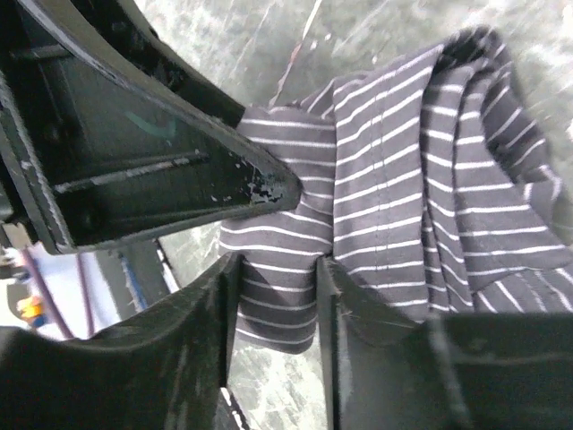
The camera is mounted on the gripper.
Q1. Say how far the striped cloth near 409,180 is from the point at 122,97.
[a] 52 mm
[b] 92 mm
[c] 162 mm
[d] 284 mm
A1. b

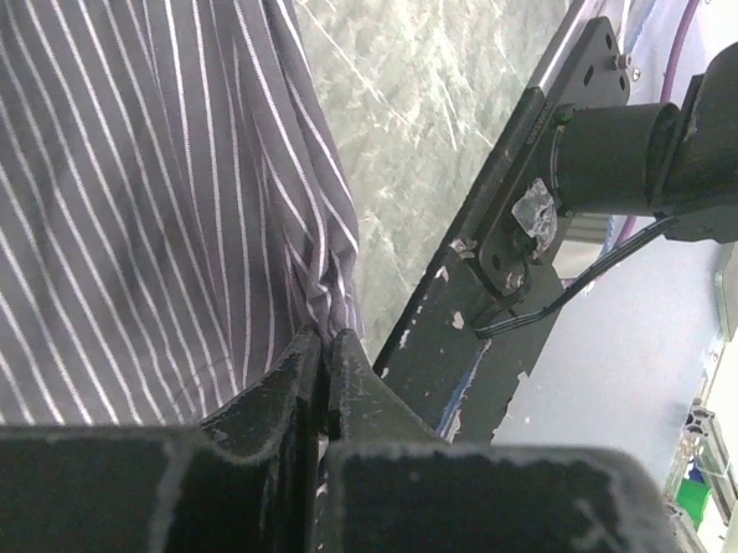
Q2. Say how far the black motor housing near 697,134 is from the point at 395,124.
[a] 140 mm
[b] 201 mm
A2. a

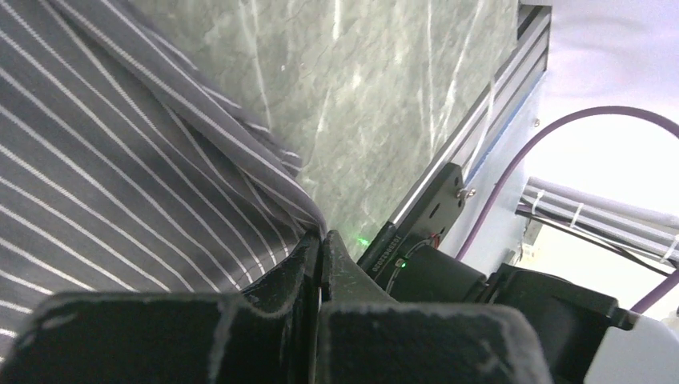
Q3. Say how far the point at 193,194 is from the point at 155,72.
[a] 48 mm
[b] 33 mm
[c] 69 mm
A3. a

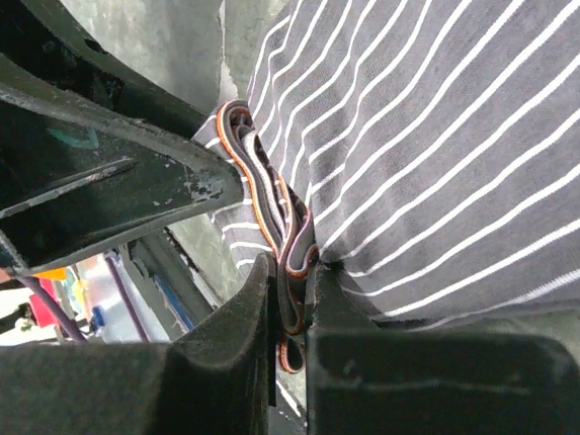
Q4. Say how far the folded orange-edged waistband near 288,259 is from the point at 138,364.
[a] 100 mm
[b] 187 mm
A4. a

